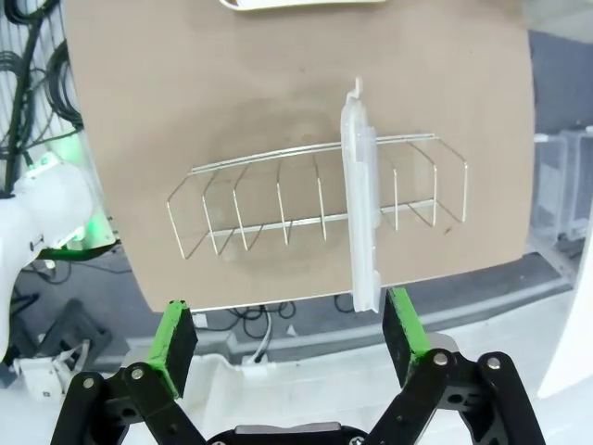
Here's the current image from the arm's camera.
Operator: distance camera the lid at (x=359, y=196)
Robot: 0.236 m
Operator: I'd like to know which is nearer the camera: the point at (x=127, y=195) or the point at (x=58, y=398).
Robot: the point at (x=127, y=195)
Operator: Tell me which of the point at (x=464, y=304) and the point at (x=472, y=214) sits nearer to the lens.
Robot: the point at (x=472, y=214)
Operator: What's the distance to the point at (x=554, y=95) from the camera position?
Robot: 1.092 m
Operator: Compute the depth of the point at (x=456, y=184) in camera coordinates.
Robot: 0.399 m
Operator: Estimate how far from the lens the point at (x=536, y=324) is.
Robot: 1.383 m
Operator: Measure how far the point at (x=554, y=95) and the lid at (x=359, y=196) are from each other.
Robot: 1.505 m
